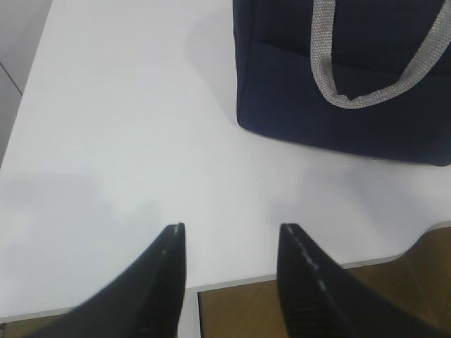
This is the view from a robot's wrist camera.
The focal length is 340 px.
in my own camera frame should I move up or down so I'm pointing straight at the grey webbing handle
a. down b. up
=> b
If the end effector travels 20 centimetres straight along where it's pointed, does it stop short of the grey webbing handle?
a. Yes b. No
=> b
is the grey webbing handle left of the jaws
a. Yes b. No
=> b
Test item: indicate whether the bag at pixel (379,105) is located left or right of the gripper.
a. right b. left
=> a
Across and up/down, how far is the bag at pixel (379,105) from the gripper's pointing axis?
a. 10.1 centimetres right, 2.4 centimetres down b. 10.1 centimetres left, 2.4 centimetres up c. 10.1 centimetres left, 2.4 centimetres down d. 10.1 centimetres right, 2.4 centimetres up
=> d
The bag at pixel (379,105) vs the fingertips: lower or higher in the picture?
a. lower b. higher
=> b
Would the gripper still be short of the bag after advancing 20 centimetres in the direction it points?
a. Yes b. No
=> b
